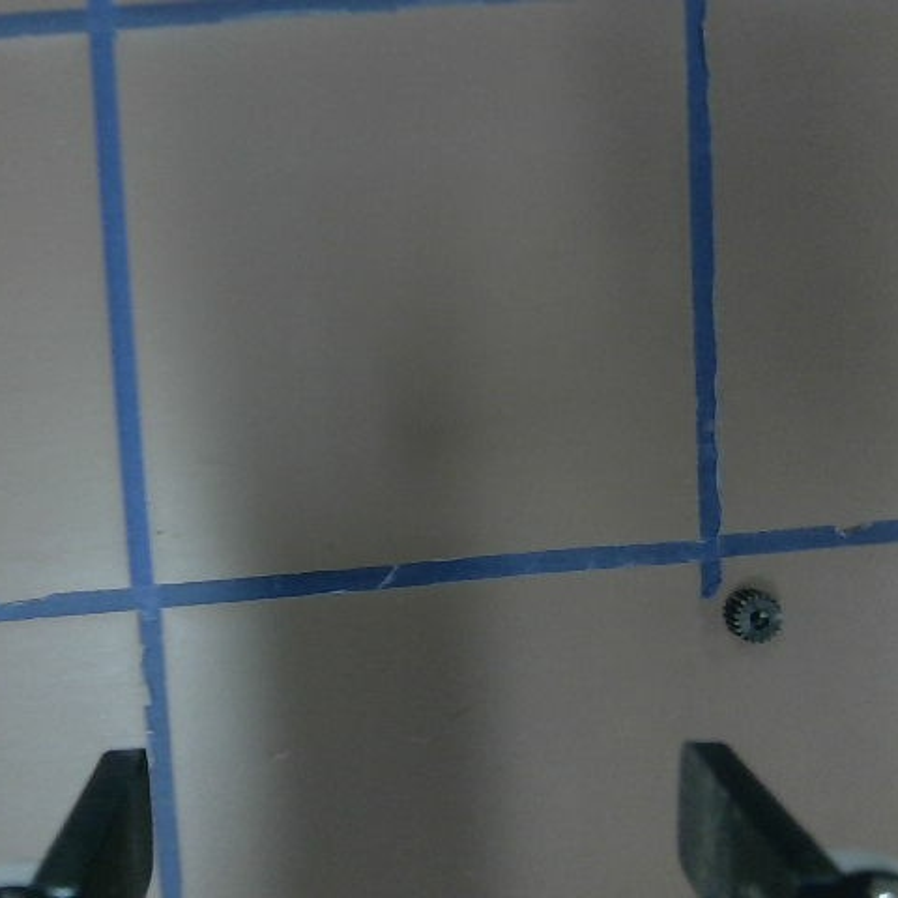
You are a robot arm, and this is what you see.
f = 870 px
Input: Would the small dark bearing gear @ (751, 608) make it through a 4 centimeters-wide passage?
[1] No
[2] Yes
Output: 2
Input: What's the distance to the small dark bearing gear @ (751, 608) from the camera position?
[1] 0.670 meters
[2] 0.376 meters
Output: 2
